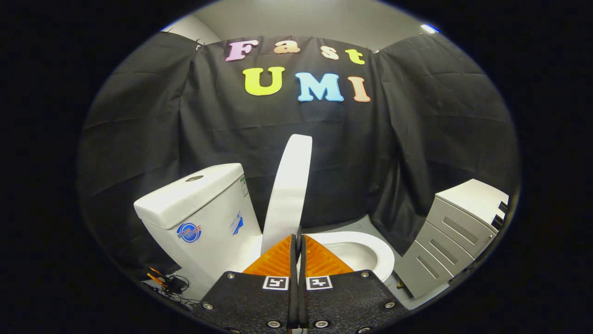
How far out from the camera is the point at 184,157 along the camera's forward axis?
825mm

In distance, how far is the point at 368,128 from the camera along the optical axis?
110.4 centimetres

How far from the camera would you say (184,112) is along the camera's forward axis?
0.77 metres

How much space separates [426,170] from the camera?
2.588 feet

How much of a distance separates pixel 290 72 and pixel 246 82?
14.25 inches

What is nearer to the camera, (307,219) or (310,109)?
(310,109)

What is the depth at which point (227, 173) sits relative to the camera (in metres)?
0.34

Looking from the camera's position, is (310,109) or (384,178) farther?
(384,178)

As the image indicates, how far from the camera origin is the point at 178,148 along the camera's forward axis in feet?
2.52

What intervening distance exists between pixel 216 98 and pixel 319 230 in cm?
144.5

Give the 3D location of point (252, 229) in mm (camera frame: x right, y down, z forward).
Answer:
(-161, 213, 452)

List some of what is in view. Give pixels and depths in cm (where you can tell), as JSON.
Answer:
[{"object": "seat", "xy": [370, 252]}, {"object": "white tank", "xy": [199, 218], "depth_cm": 20.9}, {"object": "grey drawer cabinet", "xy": [456, 232]}, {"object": "toilet lid", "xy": [289, 190]}]

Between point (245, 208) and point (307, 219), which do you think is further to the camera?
point (307, 219)

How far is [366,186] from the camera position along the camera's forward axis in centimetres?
120.4

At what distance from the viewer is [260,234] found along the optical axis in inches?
20.28

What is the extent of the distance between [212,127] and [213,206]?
35.24 inches

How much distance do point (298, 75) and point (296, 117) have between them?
433mm

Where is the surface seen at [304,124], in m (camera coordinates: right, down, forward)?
(0.025, -0.397, 1.023)
